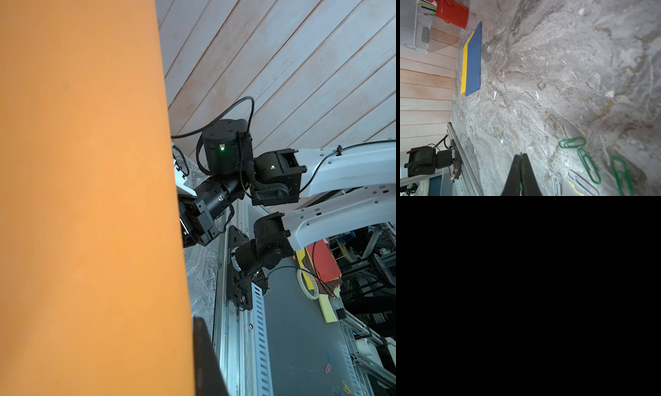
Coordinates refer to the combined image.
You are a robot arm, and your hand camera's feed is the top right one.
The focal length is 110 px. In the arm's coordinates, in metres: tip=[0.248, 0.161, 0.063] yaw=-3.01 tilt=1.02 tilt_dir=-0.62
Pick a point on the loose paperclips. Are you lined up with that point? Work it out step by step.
Loose paperclips: pixel (588, 165)
Where the gripper would land if lowered vertically: (556, 149)
Error right in the picture ≈ 0.033 m
Error up in the picture ≈ -0.006 m
Picture right, in the arm's axes = (cos(yaw), sin(yaw)) = (cos(-3.01), sin(-3.01)) = (-0.991, -0.131)
Picture up, in the arm's axes = (-sin(yaw), cos(yaw)) = (0.131, -0.991)
Move = error right · picture right + error up · picture up = 0.033 · (-0.991, -0.131) + (-0.006) · (0.131, -0.991) = (-0.033, 0.002) m
Target = tip + move = (0.248, 0.161) + (-0.033, 0.002) = (0.215, 0.163) m
Distance to move = √((-0.033)² + 0.002²) = 0.033 m
Lined up (within 0.02 m)? 0.033 ≥ 0.02, so no
